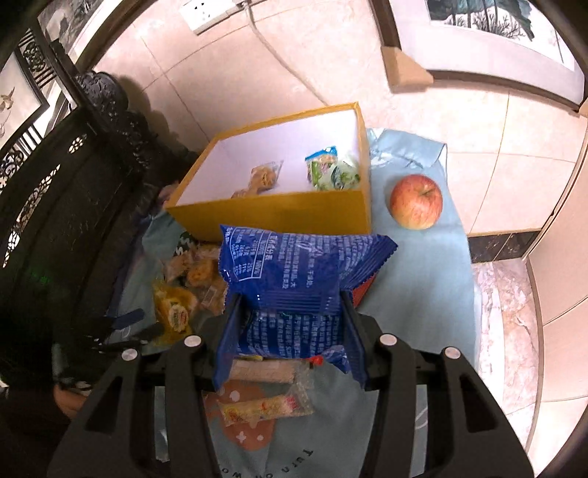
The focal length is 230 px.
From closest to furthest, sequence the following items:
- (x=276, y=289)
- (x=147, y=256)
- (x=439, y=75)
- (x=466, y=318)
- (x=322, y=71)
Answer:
(x=276, y=289) → (x=466, y=318) → (x=439, y=75) → (x=322, y=71) → (x=147, y=256)

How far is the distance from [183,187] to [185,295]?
7.77 inches

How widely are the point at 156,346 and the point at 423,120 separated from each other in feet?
2.379

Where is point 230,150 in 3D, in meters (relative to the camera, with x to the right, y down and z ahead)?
(-0.140, -0.206, 0.482)

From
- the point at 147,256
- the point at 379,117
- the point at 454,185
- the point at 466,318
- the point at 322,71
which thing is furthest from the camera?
the point at 454,185

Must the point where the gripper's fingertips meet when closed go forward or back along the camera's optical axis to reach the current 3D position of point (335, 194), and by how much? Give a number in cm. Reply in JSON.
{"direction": "forward", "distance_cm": 10.1}

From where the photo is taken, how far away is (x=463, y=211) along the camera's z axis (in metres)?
0.599

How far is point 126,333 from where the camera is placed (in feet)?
1.195

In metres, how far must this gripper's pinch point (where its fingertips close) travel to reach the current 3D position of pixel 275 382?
0.176

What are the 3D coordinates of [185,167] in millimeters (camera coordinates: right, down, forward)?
(-277, -191, 523)

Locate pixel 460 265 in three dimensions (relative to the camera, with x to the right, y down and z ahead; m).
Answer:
(0.226, 0.034, 0.239)

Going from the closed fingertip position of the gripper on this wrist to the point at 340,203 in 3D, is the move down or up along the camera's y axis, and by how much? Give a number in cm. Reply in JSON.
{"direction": "up", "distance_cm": 7.6}

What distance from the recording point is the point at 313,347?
4.02 inches

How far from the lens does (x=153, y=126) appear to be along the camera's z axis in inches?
19.55

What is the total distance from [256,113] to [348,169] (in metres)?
0.264

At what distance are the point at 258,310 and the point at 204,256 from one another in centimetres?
30.5

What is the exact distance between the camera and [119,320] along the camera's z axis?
241mm

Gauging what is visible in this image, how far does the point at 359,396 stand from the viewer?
0.206 meters

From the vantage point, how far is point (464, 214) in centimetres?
60.9

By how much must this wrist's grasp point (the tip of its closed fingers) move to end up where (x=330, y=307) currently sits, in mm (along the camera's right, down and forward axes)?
(17, -5, -28)

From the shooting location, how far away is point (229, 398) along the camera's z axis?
0.251 metres

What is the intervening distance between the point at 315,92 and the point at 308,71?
52 mm

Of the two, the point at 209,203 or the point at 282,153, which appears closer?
the point at 209,203

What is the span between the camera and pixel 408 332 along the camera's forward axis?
22.6 cm

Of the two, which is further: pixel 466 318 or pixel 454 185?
pixel 454 185

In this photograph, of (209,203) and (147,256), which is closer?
(209,203)

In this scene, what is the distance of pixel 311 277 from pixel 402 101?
0.469 m
